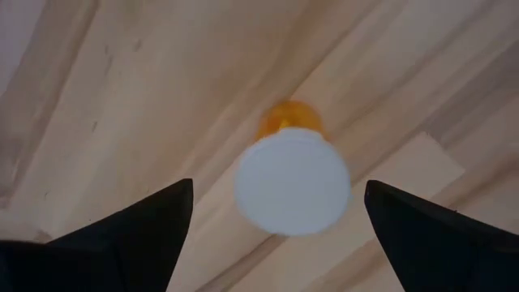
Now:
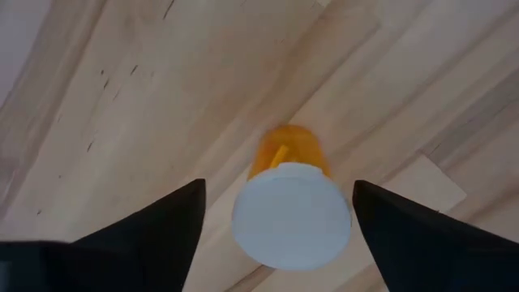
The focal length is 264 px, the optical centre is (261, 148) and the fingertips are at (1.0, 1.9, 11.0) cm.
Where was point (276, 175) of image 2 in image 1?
[279, 139]
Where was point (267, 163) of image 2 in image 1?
[269, 133]
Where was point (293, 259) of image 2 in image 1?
[293, 222]
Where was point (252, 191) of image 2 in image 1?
[255, 155]
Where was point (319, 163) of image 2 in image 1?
[319, 130]
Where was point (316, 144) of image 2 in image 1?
[317, 120]
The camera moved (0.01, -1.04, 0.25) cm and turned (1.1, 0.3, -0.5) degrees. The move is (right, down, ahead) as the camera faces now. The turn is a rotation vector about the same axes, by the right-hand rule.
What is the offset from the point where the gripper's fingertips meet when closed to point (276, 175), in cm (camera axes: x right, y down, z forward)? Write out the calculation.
Match in image 1: (279, 139)
Lens distortion: small
With the camera's turn undone = (279, 139) rotated by (-1.1, -0.3, 0.5) degrees = (278, 144)
Parallax in y = 144 − 175 = -31 px
Pixels from centre = 144 − 148 = -4 px
Depth = (focal length × move down − pixels from centre × move ahead) ÷ parallax = (264 × (-1.04) − (-4) × 0.25) ÷ (-31) = (-274.56 − (-1)) ÷ (-31) = -273.56 ÷ (-31) = 8.8 cm
Right of the camera = (x − centre x) × depth ÷ focal length = (276 − 261) × 8.8 ÷ 264 = 0.5 cm
Down from the camera = (y − centre y) × depth ÷ focal length = (175 − 148) × 8.8 ÷ 264 = 0.9 cm
Offset = (right, down, depth) − fingertips = (0.5, 0.9, 8.8) − (1.0, 1.9, 11.0) = (-0.5, -1.0, -2.2) cm
Is that point where the fingertips would close? maybe
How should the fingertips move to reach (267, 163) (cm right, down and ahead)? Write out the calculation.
Match in image 1: (269, 133)
Lens distortion: small
With the camera's turn undone = (269, 133) rotated by (-1.1, -0.3, 0.5) degrees = (268, 138)
Parallax in y = 138 − 163 = -25 px
Pixels from centre = 138 − 148 = -10 px
Depth = (focal length × move down − pixels from centre × move ahead) ÷ parallax = (264 × (-1.04) − (-10) × 0.25) ÷ (-25) = (-274.56 − (-2.5)) ÷ (-25) = -272.06 ÷ (-25) = 10.9 cm
Right of the camera = (x − centre x) × depth ÷ focal length = (267 − 261) × 10.9 ÷ 264 = 0.2 cm
Down from the camera = (y − centre y) × depth ÷ focal length = (163 − 148) × 10.9 ÷ 264 = 0.6 cm
Offset = (right, down, depth) − fingertips = (0.2, 0.6, 10.9) − (1.0, 1.9, 11.0) = (-0.8, -1.3, -0.1) cm
Is that point where the fingertips would close? maybe
